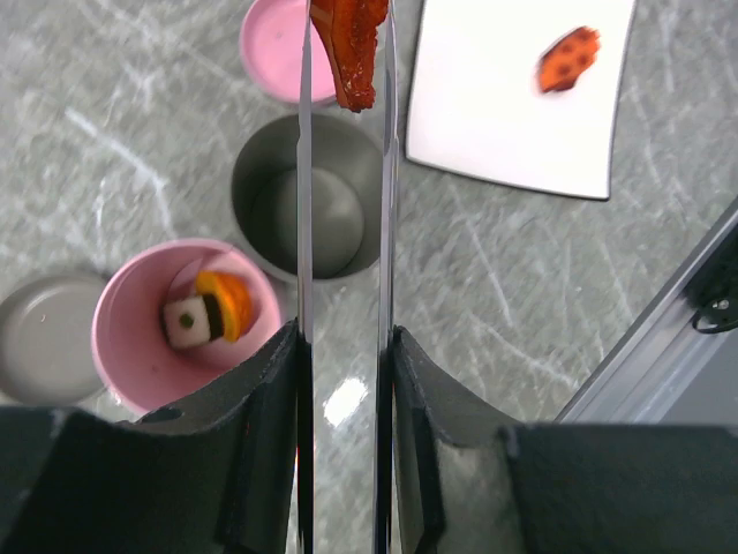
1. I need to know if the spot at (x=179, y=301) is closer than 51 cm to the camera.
Yes
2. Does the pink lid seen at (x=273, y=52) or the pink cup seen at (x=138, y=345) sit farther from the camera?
The pink lid
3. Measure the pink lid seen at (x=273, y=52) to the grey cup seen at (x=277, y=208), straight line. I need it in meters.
Approximately 0.142 m
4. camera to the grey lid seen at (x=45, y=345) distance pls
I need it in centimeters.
Approximately 37.6 cm
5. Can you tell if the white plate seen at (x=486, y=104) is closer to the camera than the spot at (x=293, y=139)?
No
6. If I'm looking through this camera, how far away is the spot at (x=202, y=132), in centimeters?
Approximately 40.3 cm
